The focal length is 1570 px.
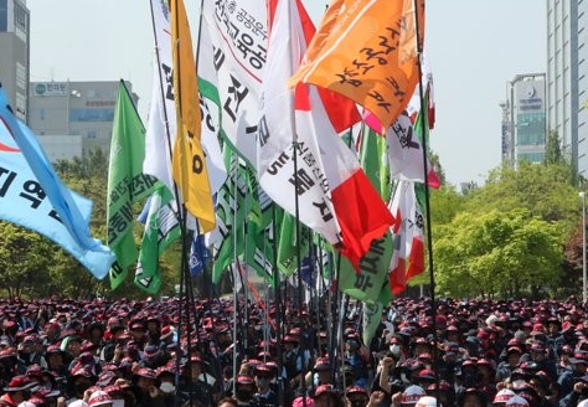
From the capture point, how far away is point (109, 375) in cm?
1606

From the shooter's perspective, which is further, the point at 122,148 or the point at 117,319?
the point at 117,319

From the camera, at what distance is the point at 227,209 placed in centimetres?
2148

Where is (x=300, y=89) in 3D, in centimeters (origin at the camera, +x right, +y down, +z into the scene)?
(6, -101, 1404)

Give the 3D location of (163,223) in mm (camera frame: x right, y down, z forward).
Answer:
(-1739, 273, 20853)

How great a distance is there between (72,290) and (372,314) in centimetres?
4367

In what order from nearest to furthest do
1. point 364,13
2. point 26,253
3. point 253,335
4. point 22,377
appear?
1. point 364,13
2. point 22,377
3. point 253,335
4. point 26,253

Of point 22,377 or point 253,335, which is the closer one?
point 22,377

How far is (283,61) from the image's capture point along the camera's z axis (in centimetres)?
1345

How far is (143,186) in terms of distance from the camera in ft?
65.9

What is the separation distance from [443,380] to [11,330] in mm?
11551

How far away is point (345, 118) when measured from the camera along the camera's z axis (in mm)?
14802

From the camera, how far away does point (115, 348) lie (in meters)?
22.6

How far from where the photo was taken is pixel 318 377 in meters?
17.7

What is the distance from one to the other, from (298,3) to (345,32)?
2.85 meters

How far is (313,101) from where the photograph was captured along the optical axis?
1381 cm

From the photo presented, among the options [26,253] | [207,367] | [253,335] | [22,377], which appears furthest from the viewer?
[26,253]

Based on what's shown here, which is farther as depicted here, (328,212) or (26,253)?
(26,253)

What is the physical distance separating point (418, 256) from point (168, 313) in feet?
47.2

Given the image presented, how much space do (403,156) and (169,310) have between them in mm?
23848

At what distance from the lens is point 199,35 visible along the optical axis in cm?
1853

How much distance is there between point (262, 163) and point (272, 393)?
3.06 meters

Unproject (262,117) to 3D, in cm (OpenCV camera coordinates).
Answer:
(-30, -81, 1479)
